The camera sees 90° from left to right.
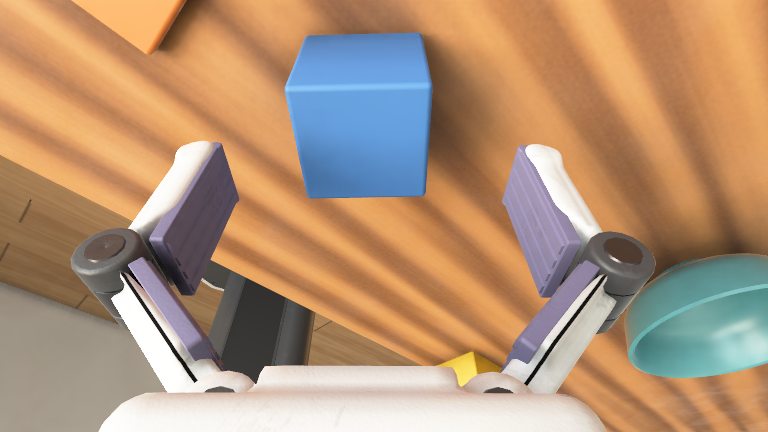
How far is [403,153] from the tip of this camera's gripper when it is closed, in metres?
0.02

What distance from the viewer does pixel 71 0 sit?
0.15m

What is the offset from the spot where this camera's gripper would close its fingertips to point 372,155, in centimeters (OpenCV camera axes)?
(0.0, -0.7, 1.2)

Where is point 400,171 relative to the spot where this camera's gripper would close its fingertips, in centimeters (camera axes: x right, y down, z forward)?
(1.1, -0.2, 1.7)

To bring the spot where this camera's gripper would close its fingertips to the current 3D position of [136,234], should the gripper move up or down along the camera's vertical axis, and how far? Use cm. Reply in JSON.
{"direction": "down", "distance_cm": 2.0}

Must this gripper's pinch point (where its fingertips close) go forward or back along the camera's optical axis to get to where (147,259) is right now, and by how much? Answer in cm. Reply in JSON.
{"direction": "back", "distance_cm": 4.0}

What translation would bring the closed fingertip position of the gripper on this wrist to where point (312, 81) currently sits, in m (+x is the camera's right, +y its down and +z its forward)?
(-0.020, -0.030, -0.005)

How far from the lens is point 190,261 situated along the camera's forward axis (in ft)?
0.35

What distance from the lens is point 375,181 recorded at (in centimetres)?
15.6

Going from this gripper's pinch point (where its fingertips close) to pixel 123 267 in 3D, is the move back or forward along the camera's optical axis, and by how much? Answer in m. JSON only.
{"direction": "back", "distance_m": 0.047}

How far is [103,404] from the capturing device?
150.9 cm

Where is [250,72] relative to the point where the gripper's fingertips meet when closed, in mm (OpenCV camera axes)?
(-56, -50, 40)

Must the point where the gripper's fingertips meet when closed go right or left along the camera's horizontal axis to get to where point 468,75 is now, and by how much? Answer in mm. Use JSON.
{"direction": "right", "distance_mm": 43}

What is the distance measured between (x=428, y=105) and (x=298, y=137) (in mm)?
48

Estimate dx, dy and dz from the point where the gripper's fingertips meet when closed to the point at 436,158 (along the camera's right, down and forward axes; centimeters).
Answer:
(3.3, -1.5, 7.3)

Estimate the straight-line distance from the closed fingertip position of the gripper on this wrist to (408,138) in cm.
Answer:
2.0

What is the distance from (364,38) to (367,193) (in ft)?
0.21

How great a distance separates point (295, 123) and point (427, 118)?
0.05 m

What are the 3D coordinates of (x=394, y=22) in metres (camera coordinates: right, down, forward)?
(0.004, -0.080, 0.161)

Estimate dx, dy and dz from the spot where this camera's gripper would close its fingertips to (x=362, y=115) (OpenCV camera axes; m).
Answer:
(-0.003, -0.020, 0.000)
